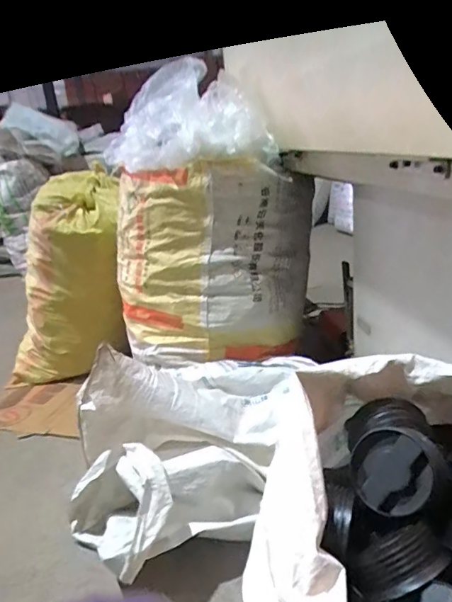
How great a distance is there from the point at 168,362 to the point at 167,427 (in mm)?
301

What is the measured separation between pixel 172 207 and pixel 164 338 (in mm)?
376

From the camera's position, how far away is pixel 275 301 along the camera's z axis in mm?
1302

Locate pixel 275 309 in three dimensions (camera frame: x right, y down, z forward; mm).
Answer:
(142, 25, 1317)

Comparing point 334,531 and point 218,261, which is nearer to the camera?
point 334,531

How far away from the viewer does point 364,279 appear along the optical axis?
1.117 metres

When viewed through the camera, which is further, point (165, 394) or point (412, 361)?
point (165, 394)

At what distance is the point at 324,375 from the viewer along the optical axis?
1.482 ft

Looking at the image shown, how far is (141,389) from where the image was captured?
1.002m

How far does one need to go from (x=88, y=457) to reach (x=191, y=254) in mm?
582

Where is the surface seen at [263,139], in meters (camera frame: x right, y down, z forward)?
(0.091, -0.396, 1.135)

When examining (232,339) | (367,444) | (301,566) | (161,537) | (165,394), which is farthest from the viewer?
(232,339)

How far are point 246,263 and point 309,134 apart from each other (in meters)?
0.351

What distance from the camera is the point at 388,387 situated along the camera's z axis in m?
0.465

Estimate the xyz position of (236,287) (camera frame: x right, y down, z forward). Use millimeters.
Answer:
(27, -37, 1238)

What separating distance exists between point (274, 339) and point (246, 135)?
0.581 m

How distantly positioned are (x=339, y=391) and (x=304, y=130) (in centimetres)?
78.4

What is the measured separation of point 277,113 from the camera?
3.712 ft

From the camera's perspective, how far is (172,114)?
118.3cm

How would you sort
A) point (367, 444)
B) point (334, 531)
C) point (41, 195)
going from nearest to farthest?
point (334, 531) → point (367, 444) → point (41, 195)

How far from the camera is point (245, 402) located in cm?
116.1

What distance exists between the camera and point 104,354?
0.987m

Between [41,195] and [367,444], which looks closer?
[367,444]
